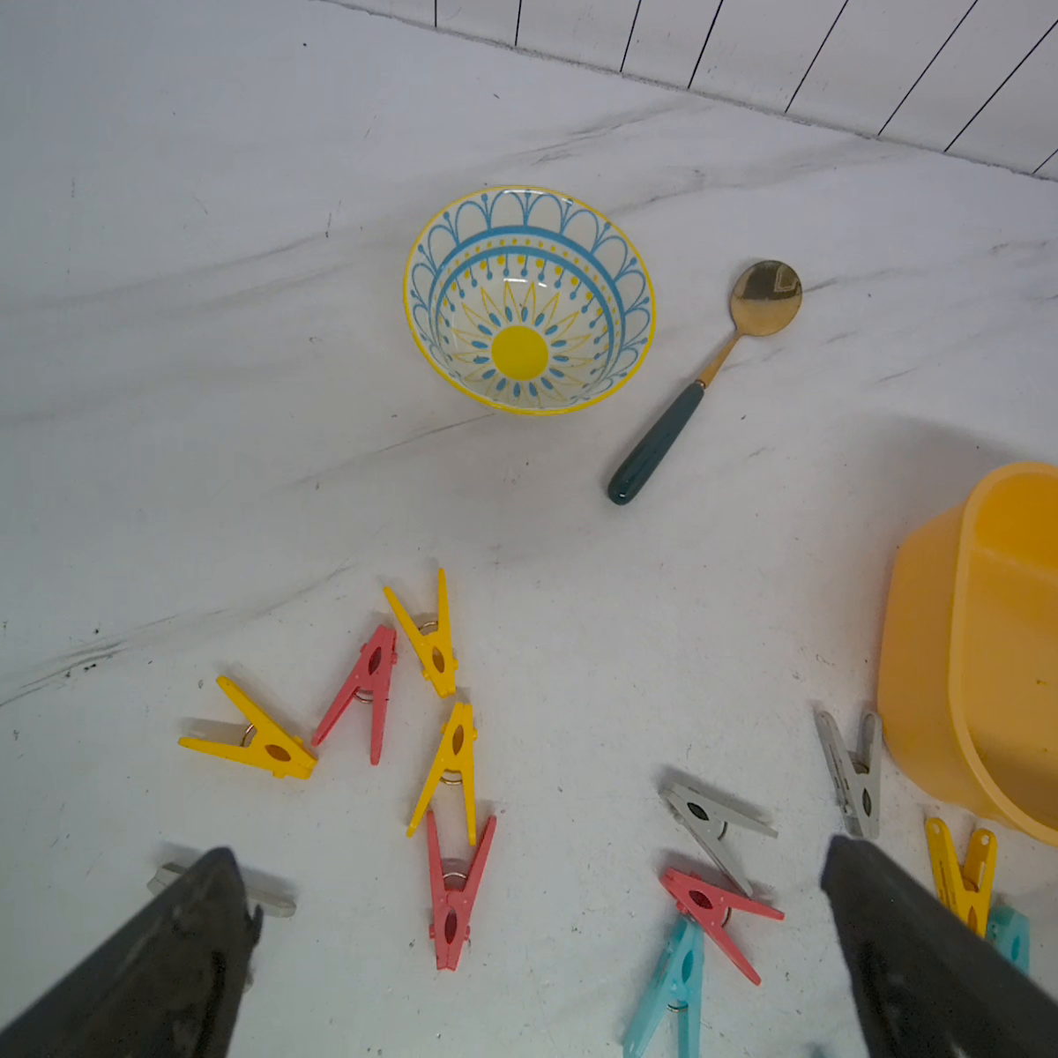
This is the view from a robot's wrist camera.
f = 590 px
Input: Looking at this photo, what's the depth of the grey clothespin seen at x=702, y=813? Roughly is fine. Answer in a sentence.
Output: Along the camera's viewing axis, the grey clothespin seen at x=702, y=813 is 0.28 metres out.
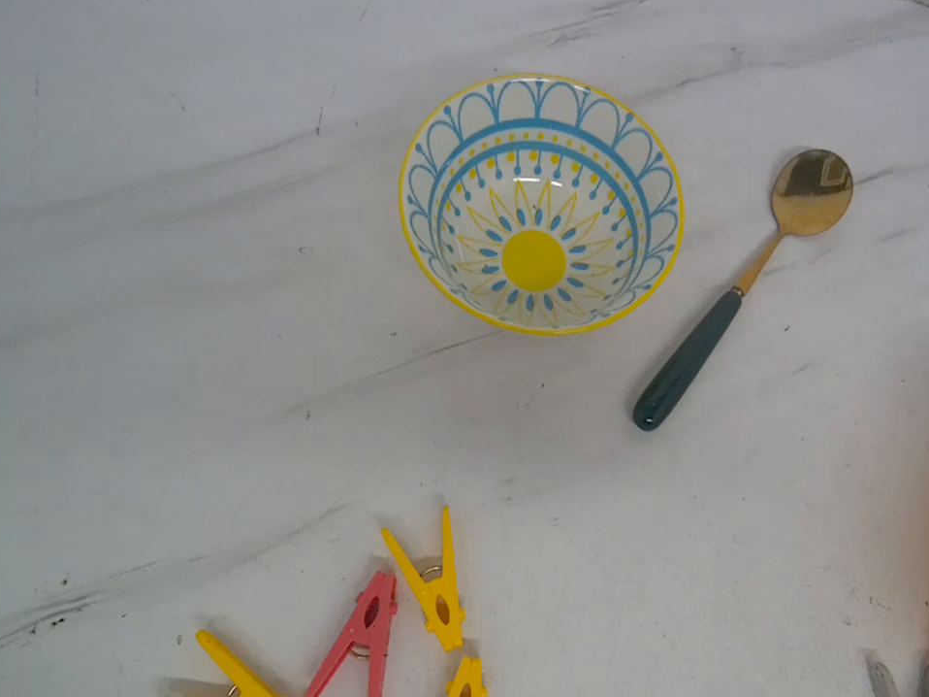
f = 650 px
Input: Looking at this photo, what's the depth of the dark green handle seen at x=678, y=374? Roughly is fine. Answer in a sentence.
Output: Along the camera's viewing axis, the dark green handle seen at x=678, y=374 is 0.31 metres out.
